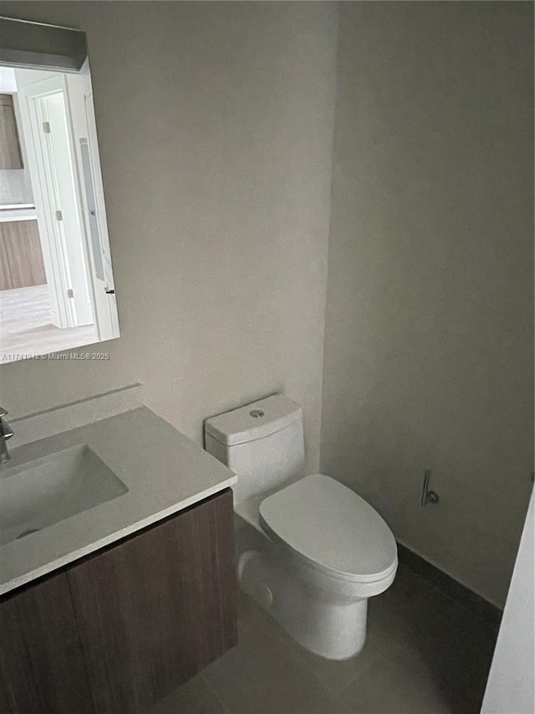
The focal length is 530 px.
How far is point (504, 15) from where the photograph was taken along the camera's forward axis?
138cm

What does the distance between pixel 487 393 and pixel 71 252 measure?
1.33 metres

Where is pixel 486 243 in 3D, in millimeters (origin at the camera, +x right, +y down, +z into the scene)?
(652, -335, 1567)

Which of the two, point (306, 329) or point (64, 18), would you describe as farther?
point (306, 329)

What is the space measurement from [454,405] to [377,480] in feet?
1.79

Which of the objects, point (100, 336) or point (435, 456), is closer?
point (100, 336)

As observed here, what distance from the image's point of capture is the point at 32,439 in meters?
1.49

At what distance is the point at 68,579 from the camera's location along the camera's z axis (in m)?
1.09

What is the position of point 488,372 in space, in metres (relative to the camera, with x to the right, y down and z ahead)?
(0.70, 0.05, 1.66)

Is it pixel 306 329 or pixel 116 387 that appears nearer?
pixel 116 387

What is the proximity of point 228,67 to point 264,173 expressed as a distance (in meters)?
0.33

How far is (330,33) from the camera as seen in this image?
69.6 inches

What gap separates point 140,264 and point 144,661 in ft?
3.45

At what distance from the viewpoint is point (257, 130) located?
1694 mm

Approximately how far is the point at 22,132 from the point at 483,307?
1.37 m

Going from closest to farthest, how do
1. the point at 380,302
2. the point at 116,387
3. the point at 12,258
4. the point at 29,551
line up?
the point at 29,551, the point at 12,258, the point at 116,387, the point at 380,302

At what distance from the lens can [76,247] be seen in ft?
4.75

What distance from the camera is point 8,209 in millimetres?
1298

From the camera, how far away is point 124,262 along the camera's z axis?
153 centimetres

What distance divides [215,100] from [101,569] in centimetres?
131

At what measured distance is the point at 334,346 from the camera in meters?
2.15

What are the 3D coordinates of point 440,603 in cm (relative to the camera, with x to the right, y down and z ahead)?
(65, 93, 199)

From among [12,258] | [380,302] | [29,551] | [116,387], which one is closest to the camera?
[29,551]
